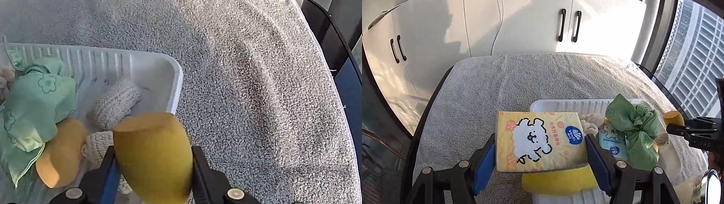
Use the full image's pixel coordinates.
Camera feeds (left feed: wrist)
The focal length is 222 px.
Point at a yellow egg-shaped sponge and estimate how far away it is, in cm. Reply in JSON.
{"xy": [155, 160], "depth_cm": 9.3}
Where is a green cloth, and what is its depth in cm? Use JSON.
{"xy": [34, 113], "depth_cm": 13.0}
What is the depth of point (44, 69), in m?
0.143
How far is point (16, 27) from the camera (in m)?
0.331
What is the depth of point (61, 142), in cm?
15.0
